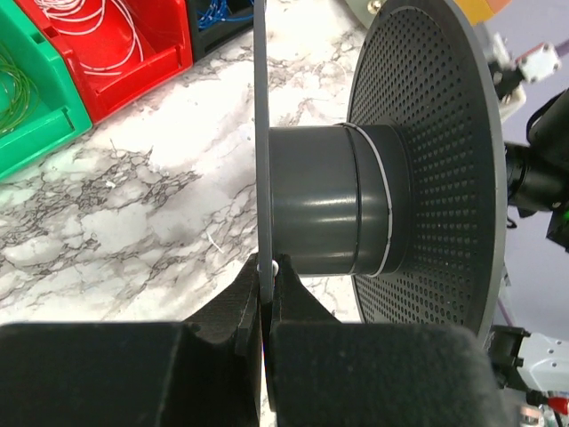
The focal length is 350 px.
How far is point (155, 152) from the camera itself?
0.358 meters

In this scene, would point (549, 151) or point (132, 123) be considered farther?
point (132, 123)

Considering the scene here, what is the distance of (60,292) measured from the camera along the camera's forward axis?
298mm

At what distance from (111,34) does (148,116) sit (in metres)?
0.084

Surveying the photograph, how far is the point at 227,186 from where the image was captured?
402 millimetres

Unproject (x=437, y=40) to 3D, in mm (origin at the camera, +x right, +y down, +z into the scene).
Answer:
(58, -68, 133)

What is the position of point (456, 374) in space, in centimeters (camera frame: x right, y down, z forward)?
(1.5, 1.4, 3.0)

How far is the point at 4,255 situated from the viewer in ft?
0.913

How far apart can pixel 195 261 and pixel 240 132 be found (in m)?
0.162

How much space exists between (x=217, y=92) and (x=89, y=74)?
5.30 inches

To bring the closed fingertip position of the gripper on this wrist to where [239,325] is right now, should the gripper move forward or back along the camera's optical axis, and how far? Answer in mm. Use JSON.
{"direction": "back", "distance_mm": 73}

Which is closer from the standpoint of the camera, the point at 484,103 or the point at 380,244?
the point at 484,103

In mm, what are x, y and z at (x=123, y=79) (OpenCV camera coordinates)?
(-143, -121, 301)

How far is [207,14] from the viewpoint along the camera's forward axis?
388mm

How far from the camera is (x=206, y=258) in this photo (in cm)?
38.0

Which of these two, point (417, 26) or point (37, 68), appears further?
point (37, 68)

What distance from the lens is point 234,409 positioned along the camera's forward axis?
6.6 cm

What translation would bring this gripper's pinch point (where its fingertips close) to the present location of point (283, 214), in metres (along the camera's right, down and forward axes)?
(0.005, -0.020, 0.000)

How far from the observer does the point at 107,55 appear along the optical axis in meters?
0.333

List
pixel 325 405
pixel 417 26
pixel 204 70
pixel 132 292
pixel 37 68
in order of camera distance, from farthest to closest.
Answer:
pixel 204 70 → pixel 132 292 → pixel 37 68 → pixel 417 26 → pixel 325 405

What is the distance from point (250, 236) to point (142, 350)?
384 millimetres

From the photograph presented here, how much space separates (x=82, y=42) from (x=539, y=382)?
0.664m

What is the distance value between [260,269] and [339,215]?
62 millimetres

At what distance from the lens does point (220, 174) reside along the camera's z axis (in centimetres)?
39.9

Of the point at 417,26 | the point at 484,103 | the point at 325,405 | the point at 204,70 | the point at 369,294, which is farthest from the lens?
the point at 204,70

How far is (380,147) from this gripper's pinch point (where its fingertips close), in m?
0.073

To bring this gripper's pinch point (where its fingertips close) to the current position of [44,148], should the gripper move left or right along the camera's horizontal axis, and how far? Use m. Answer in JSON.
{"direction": "left", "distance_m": 0.185}
